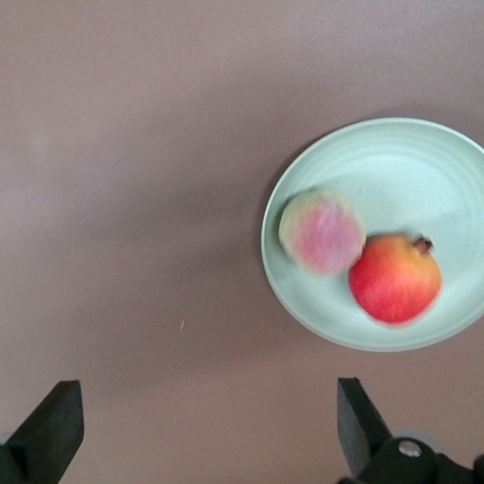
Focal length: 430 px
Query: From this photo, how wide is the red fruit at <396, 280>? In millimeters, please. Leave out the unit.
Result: 77
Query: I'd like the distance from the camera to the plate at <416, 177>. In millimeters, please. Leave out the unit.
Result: 398
